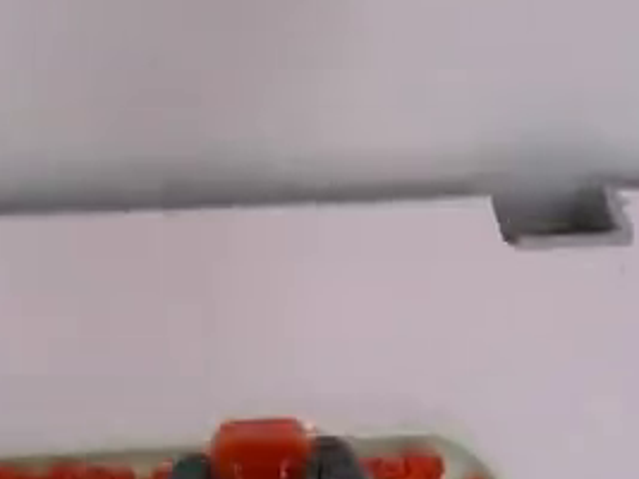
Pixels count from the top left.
how far the grey bracket at x=561, y=214 from pixel x=472, y=111
a: 5.2 cm b: 8.6 cm
Answer: b
What's the distance from my viewpoint to the grey bracket at x=561, y=214?
a: 144.9 cm b: 49.6 cm c: 84.8 cm d: 247.8 cm
Answer: b
camera to pixel x=472, y=111 distance pls
a: 21.6 cm b: 44.7 cm
Answer: b
Could you work out the distance between pixel x=487, y=463 and pixel x=68, y=276?
a: 41.2 cm b: 20.0 cm
Answer: b
At what distance from the camera does pixel x=637, y=350 appear?
a: 43.9 cm b: 91.7 cm
Answer: a
Along the viewing direction, how far away is pixel x=68, y=276?
a: 88.1 cm b: 379.0 cm c: 42.5 cm d: 182.7 cm
Answer: c
